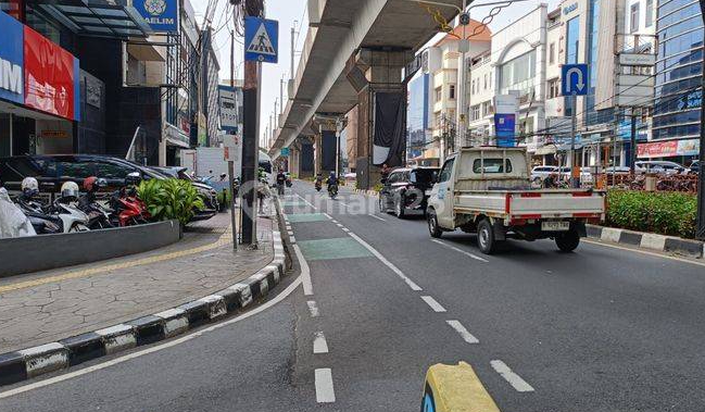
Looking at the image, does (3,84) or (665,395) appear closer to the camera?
(665,395)

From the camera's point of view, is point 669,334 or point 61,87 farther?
point 61,87

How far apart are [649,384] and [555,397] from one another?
0.80 m

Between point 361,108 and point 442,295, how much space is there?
105 feet

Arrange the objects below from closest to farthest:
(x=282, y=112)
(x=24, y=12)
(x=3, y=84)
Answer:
(x=3, y=84) < (x=24, y=12) < (x=282, y=112)

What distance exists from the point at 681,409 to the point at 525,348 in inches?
56.1

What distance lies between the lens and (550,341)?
516 cm

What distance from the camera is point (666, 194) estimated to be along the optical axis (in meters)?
14.4

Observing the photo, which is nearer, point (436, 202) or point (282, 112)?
point (436, 202)

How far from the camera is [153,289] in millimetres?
6953

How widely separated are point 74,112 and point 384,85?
805 inches

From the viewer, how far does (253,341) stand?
5357mm

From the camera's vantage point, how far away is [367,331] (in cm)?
560

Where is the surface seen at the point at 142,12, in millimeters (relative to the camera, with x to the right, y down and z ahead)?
(-8599, -7929, 23060)

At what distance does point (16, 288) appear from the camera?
6.92 metres

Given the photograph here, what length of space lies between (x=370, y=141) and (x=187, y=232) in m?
24.2

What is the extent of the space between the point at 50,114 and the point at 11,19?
12.2 feet

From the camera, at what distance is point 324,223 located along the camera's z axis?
57.0ft

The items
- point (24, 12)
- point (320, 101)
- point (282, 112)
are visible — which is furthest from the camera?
point (282, 112)

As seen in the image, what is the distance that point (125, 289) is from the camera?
6.94m

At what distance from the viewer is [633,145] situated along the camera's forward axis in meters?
27.2

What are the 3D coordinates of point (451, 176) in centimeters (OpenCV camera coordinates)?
(212, -63, 1225)

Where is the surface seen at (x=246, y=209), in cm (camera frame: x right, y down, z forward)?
(-203, 6, 1079)
